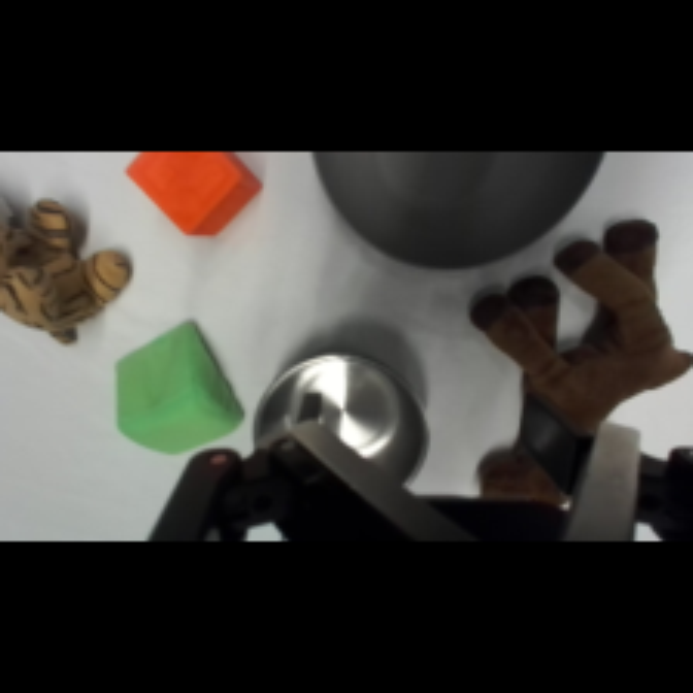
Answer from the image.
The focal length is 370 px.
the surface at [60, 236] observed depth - 28 centimeters
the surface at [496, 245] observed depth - 24 centimeters
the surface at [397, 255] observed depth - 24 centimeters
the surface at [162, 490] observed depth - 36 centimeters
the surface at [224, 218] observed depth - 28 centimeters
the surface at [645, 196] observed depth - 28 centimeters
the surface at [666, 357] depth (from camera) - 25 centimeters
